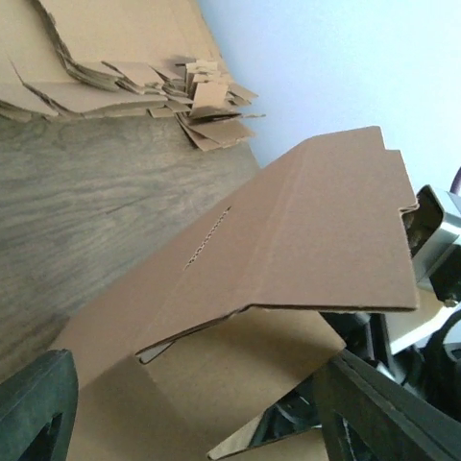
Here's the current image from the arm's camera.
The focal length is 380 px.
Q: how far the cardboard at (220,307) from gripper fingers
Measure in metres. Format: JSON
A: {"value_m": 0.018}
